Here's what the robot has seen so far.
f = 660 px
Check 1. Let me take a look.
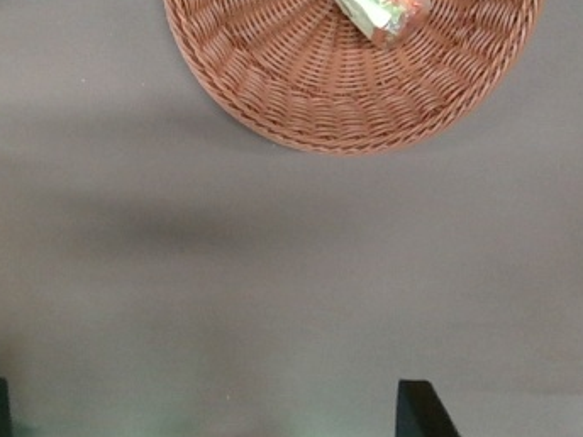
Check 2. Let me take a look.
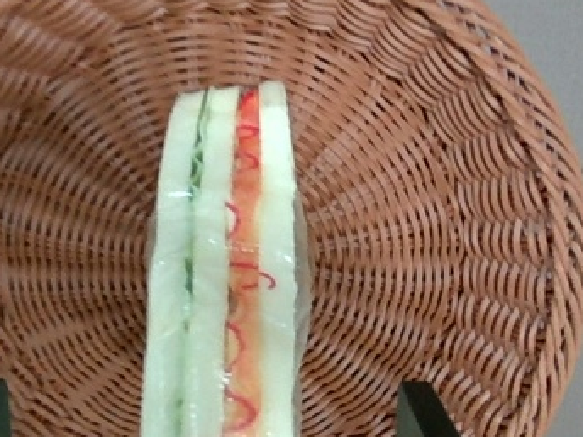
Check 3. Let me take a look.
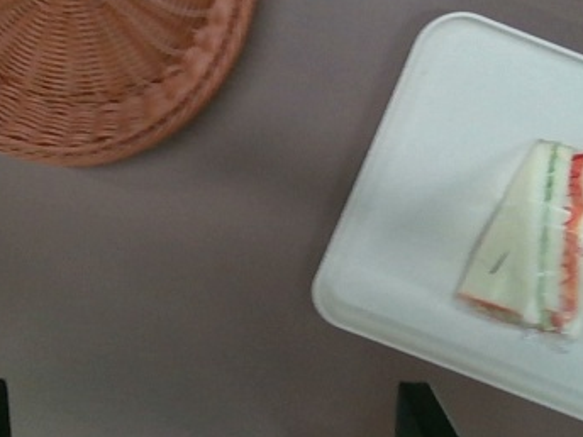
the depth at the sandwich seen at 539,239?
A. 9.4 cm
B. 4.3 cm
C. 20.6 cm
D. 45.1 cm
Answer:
D. 45.1 cm
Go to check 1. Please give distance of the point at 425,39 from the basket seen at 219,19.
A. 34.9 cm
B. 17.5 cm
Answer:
B. 17.5 cm
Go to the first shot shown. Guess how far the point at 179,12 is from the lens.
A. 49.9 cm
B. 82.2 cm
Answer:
A. 49.9 cm
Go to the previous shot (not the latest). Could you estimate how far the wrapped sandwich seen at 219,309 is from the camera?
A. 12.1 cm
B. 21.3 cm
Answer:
B. 21.3 cm
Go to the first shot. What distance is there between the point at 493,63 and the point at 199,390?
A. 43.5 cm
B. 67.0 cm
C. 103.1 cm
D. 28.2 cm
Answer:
A. 43.5 cm
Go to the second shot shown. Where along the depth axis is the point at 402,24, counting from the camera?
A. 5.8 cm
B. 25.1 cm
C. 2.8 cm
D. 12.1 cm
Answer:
B. 25.1 cm
